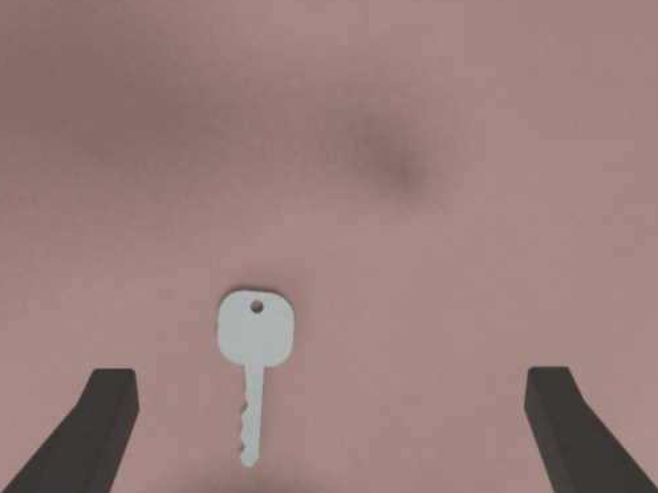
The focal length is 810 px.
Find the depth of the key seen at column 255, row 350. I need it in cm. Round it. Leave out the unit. 24
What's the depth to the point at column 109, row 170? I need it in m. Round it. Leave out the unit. 0.24
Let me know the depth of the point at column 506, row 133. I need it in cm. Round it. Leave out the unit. 23
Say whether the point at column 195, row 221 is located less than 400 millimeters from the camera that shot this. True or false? true
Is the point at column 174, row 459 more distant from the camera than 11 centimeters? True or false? true
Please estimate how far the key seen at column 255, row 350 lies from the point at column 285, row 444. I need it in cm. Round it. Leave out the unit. 3
